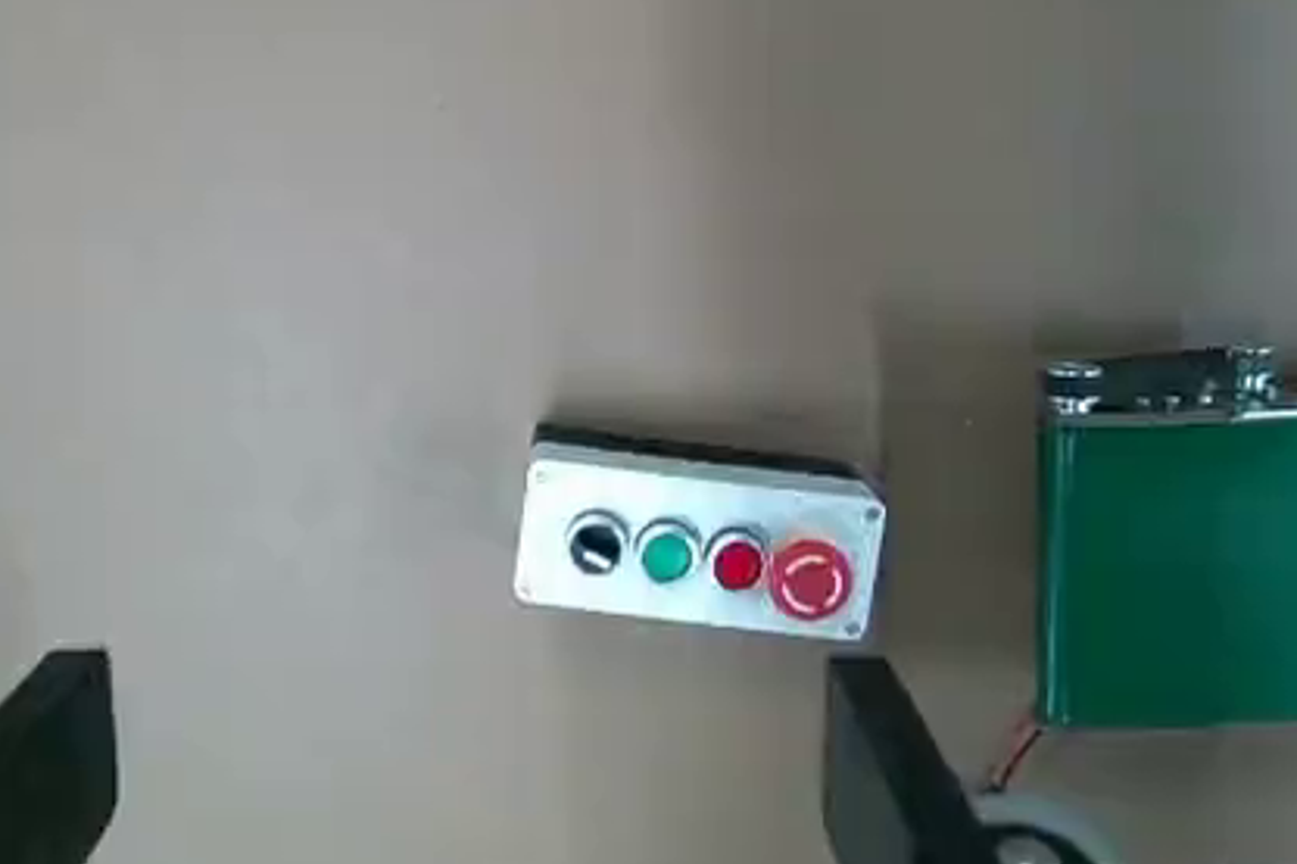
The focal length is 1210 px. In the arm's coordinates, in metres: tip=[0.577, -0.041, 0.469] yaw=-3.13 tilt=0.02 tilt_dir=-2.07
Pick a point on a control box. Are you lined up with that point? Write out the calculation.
Control box: pixel (678, 531)
Where the gripper would land: (530, 283)
Gap right in the picture ≈ 0.070 m
Gap up in the picture ≈ -0.110 m
Picture right, in the arm's axes = (cos(yaw), sin(yaw)) = (cos(-3.13), sin(-3.13)) = (-1.000, -0.012)
Picture up, in the arm's axes = (-sin(yaw), cos(yaw)) = (0.012, -1.000)
Move = gap right × picture right + gap up × picture up = 0.070 × (-1.000, -0.012) + (-0.110) × (0.012, -1.000) = (-0.071, 0.109) m
New position = tip + move = (0.577, -0.041) + (-0.071, 0.109) = (0.506, 0.068) m
Length of the move = √((-0.071)² + 0.109²) = 0.130 m
Lined up (within 0.02 m)? 0.130 ≥ 0.02, so no
